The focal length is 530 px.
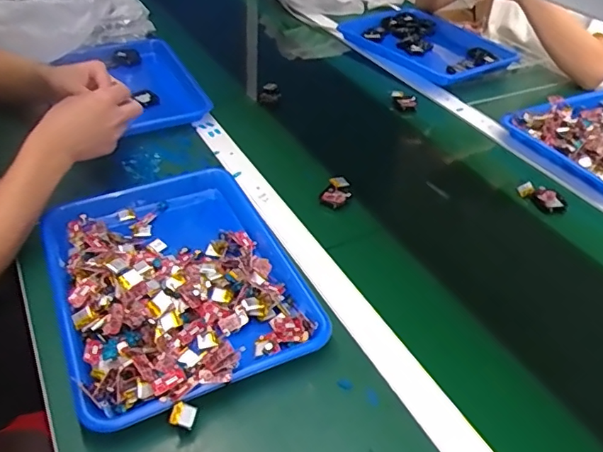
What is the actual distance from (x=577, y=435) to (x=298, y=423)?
0.921 ft

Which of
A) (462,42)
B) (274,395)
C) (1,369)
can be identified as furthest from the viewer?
(462,42)

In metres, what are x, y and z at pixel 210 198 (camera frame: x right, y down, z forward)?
(-0.125, -0.038, 0.718)

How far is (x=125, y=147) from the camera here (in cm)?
79.5

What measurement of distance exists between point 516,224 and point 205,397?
99.2 cm

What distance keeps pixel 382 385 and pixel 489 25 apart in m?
1.017

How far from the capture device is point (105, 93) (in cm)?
63.7

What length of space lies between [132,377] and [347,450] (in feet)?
0.672

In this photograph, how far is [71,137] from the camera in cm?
61.5

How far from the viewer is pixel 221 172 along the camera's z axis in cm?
71.8

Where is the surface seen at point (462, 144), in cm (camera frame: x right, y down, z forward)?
(36.7, -18.5, 120.9)

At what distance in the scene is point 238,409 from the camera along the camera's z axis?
0.493m

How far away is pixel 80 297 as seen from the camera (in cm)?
54.4

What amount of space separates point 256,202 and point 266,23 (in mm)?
974

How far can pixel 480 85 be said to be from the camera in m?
1.019

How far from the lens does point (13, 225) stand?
0.599 metres

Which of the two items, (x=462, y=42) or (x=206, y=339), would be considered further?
(x=462, y=42)

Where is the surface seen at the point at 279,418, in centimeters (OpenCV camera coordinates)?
(-2.0, 17.8, 49.2)

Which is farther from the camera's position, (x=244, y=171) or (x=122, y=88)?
(x=244, y=171)

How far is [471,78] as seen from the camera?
992mm

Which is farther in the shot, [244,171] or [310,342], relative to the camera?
[244,171]

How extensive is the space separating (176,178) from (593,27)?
844 mm

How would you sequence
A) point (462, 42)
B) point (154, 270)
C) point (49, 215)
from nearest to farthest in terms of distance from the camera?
point (154, 270), point (49, 215), point (462, 42)
